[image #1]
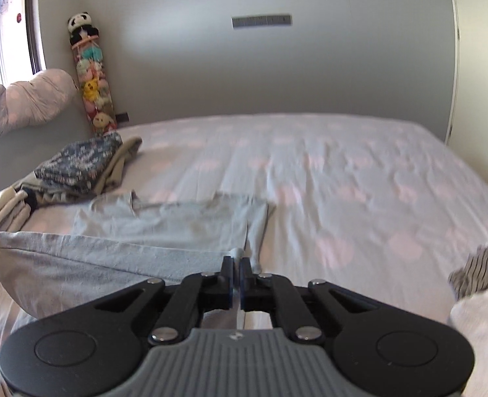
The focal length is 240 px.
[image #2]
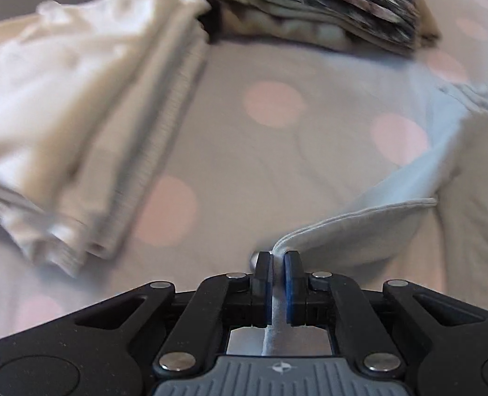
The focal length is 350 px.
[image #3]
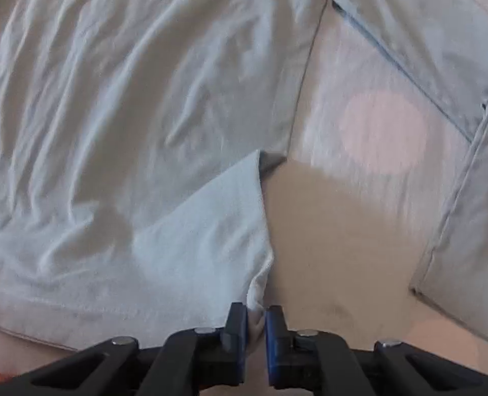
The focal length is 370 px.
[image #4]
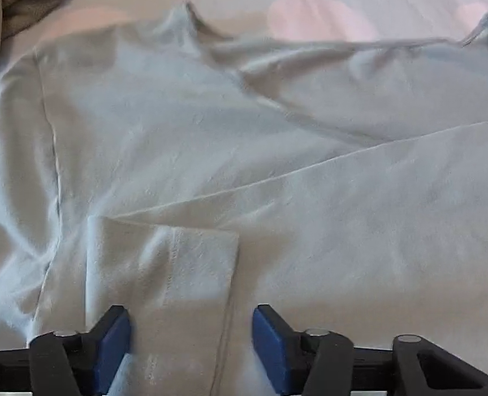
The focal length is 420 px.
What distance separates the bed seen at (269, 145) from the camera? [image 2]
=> Maybe 13.7 inches.
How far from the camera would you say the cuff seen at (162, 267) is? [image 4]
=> Close to 6.5 inches.
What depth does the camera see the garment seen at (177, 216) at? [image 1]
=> It's roughly 19.1 inches from the lens.
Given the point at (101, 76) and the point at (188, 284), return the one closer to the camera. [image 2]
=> The point at (101, 76) is in front.
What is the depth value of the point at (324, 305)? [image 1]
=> Somewhere near 2.9 inches.
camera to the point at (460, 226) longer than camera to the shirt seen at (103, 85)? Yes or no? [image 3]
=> No
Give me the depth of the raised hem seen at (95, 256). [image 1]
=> 15.8 inches.
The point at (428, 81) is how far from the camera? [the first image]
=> The camera is 47.1 inches from the point at (428, 81).
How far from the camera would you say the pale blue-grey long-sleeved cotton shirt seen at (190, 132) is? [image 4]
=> About 8.1 inches from the camera.
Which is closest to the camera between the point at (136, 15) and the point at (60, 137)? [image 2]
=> The point at (60, 137) is closer to the camera.
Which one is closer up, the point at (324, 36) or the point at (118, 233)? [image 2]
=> That's the point at (118, 233).
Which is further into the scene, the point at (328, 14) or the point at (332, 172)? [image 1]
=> Farther: the point at (328, 14)
